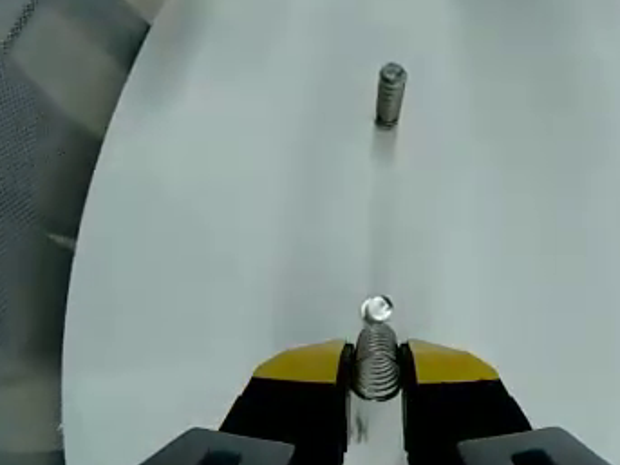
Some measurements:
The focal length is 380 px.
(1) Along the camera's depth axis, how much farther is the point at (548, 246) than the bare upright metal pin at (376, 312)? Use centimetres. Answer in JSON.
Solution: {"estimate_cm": 5.0}
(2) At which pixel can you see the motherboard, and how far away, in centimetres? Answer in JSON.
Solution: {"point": null, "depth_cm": null}
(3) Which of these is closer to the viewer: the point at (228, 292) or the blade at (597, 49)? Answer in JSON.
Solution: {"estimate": null}
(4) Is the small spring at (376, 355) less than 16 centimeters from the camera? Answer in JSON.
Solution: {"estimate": true}
